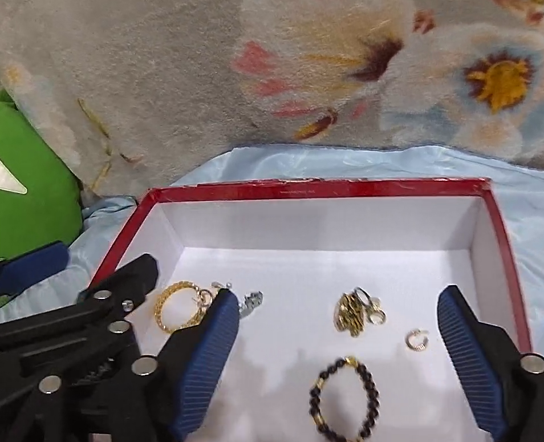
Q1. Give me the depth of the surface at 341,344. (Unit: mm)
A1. Roughly 276 mm.

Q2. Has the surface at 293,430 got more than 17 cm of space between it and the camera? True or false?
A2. True.

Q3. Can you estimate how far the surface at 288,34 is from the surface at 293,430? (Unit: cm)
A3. Roughly 32.7 cm.

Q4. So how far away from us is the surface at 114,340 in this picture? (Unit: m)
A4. Roughly 0.097 m.

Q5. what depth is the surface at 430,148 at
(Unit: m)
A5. Roughly 0.346 m.

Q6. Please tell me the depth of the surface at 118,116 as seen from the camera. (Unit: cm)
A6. Roughly 39.7 cm.

